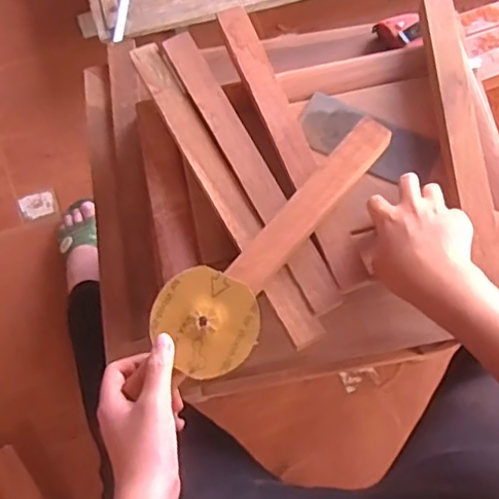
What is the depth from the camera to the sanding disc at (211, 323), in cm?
52.4
